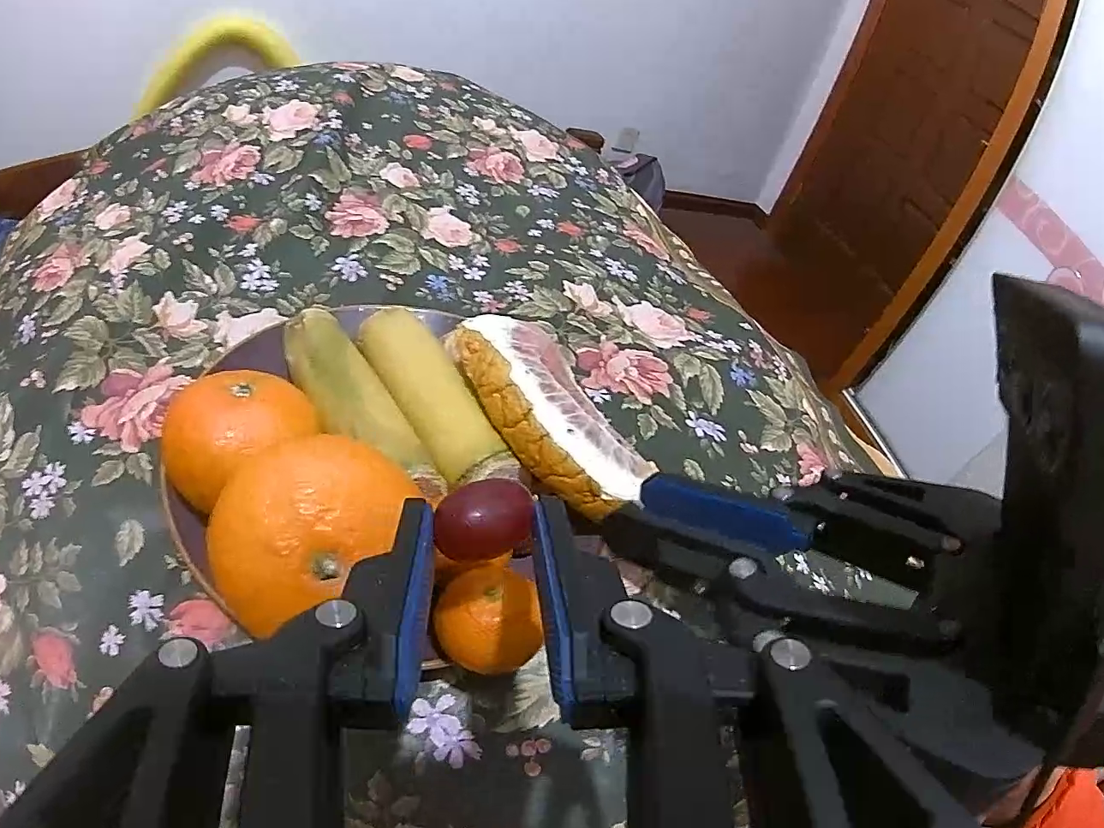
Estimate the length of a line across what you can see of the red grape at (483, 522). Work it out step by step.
True span ~ 1.8 cm
Edge pixels: (471, 482), (495, 557)
Span in pixels = sqrt((495 - 471)**2 + (557 - 482)**2) = 79 px
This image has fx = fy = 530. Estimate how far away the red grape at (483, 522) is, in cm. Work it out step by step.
Depth = focal length * true span / span in pixels = 530 * 1.8 / 79 = 12.1 cm
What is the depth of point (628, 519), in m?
0.147
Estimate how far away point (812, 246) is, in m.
1.844
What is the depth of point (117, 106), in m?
0.943
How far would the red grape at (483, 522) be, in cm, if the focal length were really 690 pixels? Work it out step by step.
Depth = focal length * true span / span in pixels = 690 * 1.8 / 79 = 15.7 cm
